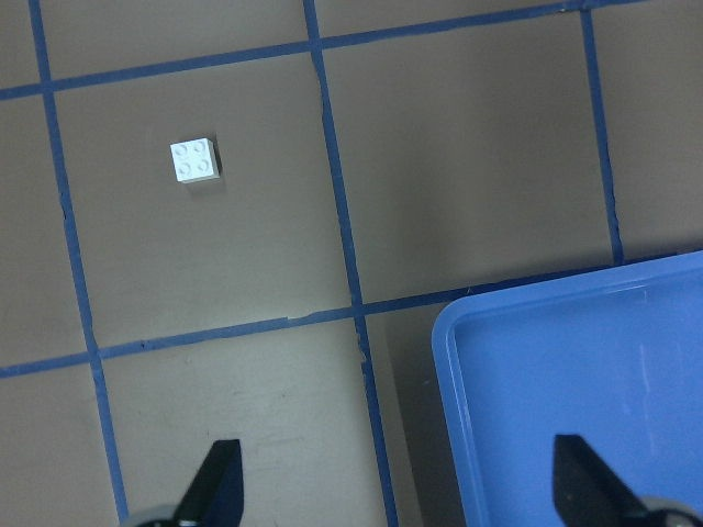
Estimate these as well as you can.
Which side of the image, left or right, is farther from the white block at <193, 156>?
Right
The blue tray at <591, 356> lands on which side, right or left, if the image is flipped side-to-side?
Left
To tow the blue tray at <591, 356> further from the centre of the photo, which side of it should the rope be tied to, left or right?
Right
